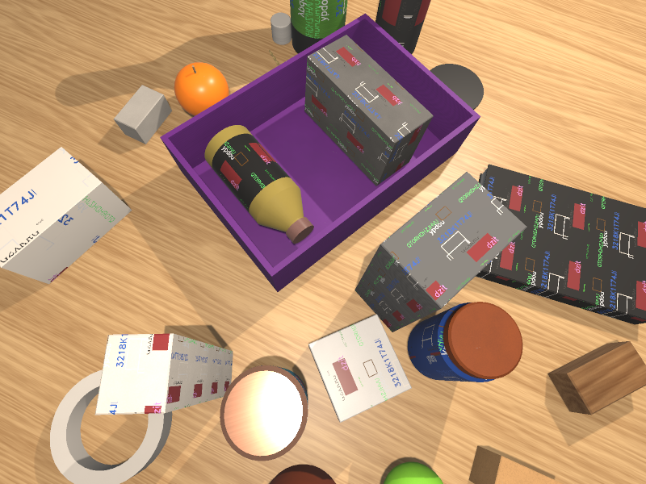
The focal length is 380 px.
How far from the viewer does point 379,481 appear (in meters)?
0.37

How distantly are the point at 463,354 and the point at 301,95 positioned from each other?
1.273 feet

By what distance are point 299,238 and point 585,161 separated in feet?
1.32

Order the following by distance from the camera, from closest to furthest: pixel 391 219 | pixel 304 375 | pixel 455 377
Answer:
pixel 455 377, pixel 304 375, pixel 391 219

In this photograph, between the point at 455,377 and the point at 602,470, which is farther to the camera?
the point at 602,470

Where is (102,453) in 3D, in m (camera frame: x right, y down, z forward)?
(-0.219, 0.210, 0.373)

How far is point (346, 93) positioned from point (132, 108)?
269 mm

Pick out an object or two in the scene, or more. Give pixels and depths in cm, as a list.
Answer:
- block (600, 377): 38.1 cm
- box (437, 253): 27.9 cm

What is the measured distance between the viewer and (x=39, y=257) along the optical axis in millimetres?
388

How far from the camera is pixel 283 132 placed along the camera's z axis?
0.50 meters

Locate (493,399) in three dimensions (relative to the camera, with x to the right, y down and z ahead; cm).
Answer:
(18.3, 16.9, 40.3)

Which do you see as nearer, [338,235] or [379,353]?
[379,353]

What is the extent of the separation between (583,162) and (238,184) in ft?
1.49

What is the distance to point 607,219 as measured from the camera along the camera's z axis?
1.485 feet

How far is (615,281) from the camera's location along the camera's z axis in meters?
0.43

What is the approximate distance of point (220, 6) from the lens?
22.60 inches

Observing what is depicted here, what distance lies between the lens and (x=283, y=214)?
407 mm

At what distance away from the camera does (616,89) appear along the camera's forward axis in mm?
550
